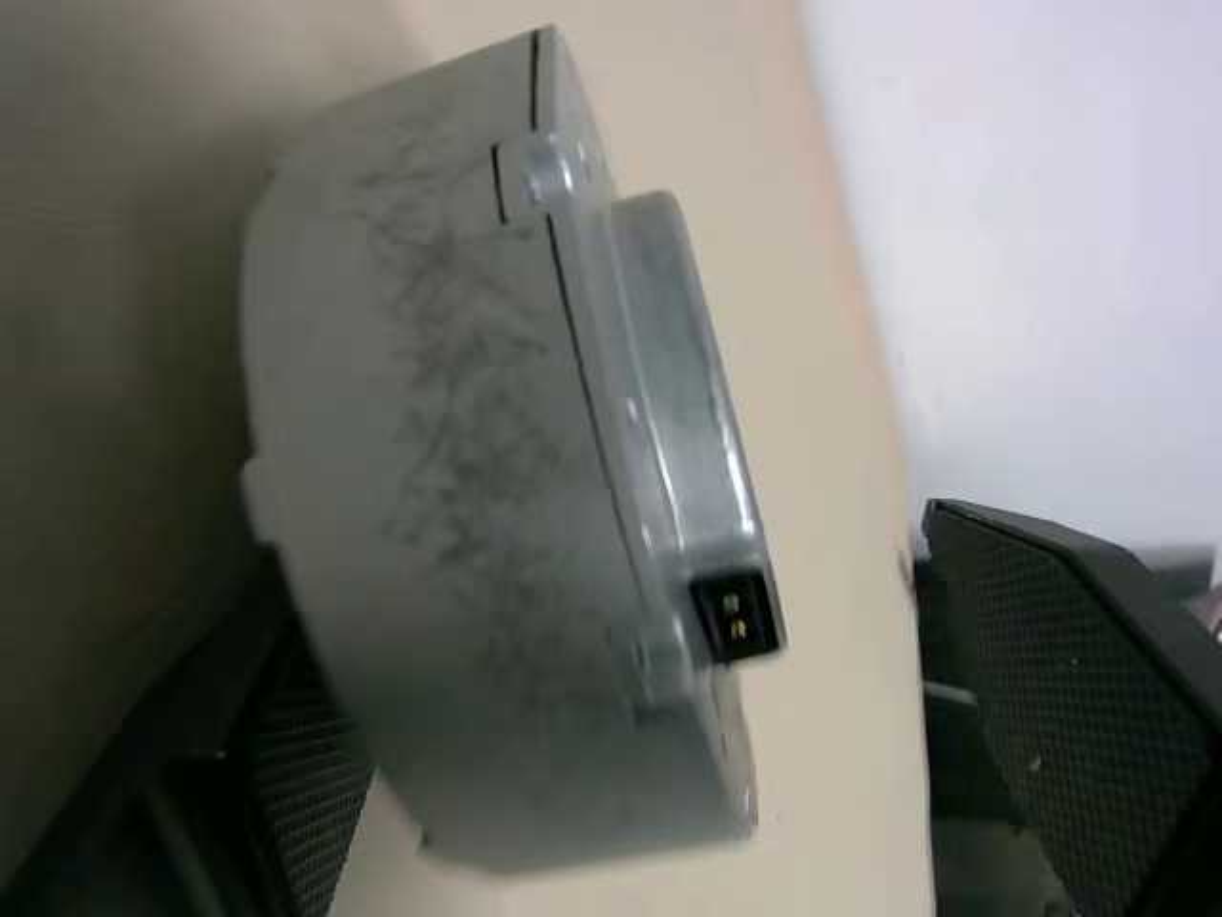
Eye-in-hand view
(1) relative to the lid, is the motor housing left or right in the picture?
Solution: left
(2) Does the motor housing measure wider than 2 centimetres?
Solution: yep
